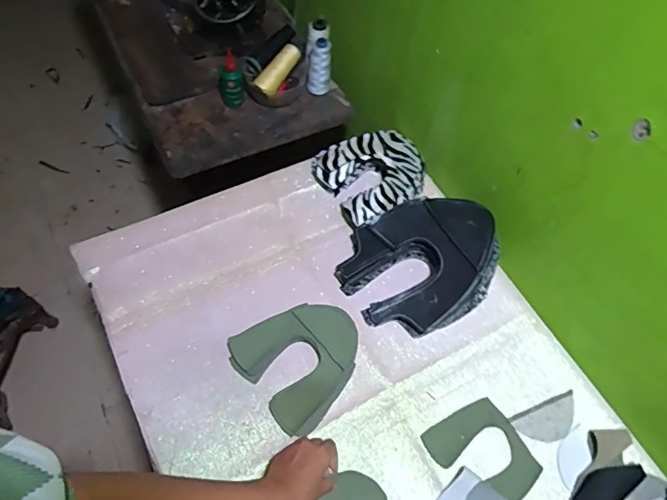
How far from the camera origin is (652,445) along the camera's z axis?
27.19 inches

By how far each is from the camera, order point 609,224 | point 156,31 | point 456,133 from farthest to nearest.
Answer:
point 156,31 → point 456,133 → point 609,224

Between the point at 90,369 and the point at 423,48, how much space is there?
125.1 centimetres

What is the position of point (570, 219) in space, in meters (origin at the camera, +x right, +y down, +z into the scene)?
(0.323, -0.042, 0.671)

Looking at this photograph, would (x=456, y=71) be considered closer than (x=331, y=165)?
Yes

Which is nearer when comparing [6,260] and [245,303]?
[245,303]

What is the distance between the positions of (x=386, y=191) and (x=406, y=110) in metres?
0.21

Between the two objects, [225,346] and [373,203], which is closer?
[225,346]

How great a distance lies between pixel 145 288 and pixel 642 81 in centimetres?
69.6

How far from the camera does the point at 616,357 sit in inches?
27.41

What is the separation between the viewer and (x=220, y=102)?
0.96m

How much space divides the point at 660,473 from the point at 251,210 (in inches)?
27.82

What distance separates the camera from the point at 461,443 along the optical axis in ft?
2.19

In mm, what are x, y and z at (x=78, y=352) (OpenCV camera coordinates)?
(-765, 305, 1409)

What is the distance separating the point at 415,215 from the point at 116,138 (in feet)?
5.04

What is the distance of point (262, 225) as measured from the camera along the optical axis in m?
0.82

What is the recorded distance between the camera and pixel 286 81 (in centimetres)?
97.0

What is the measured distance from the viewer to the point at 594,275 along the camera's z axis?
0.69 meters

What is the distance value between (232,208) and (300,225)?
12.3cm

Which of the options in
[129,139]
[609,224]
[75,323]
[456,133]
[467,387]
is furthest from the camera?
[129,139]

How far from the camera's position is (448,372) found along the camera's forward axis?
0.72 meters

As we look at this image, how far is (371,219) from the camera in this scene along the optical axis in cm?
79.5

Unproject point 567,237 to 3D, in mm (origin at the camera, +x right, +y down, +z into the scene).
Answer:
(328, -17, 691)
